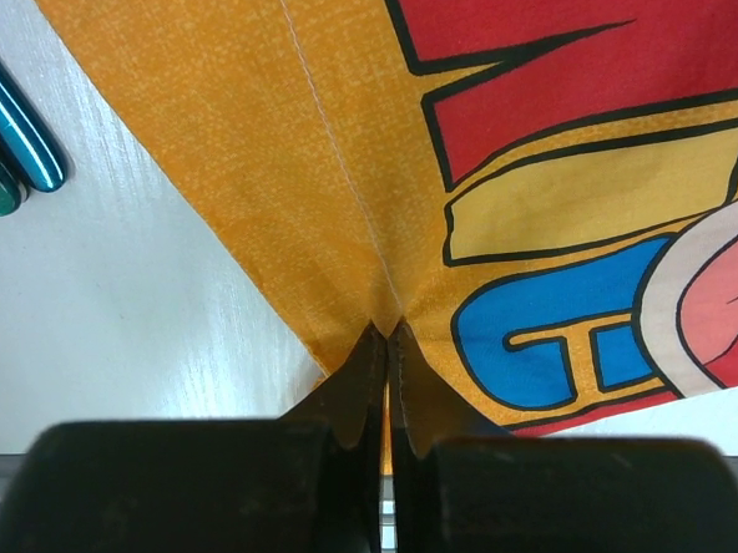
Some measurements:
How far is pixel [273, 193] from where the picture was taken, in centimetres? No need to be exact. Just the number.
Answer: 12
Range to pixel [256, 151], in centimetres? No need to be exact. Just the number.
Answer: 11
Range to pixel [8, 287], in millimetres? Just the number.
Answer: 140
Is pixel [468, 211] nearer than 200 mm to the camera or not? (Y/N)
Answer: Y.
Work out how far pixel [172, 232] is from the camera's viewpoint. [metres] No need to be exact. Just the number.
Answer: 0.13
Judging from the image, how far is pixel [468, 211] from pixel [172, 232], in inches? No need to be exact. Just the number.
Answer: 3
